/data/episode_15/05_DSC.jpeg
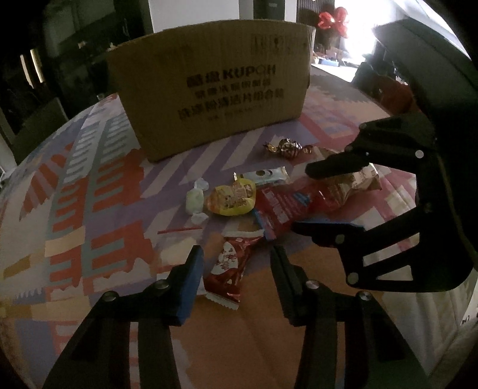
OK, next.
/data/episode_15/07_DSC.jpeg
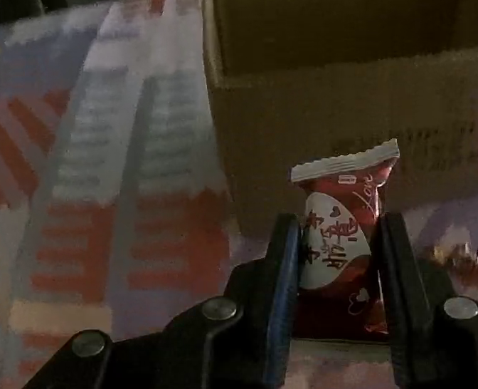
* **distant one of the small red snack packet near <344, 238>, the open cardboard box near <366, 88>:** open cardboard box
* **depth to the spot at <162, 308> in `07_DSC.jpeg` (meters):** 0.315
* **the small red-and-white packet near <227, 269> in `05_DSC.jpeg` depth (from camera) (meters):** 0.126
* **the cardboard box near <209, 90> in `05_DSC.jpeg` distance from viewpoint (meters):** 0.163
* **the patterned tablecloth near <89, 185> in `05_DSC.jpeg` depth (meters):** 0.202
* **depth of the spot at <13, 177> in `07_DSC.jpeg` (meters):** 0.418
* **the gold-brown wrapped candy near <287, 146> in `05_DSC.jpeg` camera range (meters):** 0.196
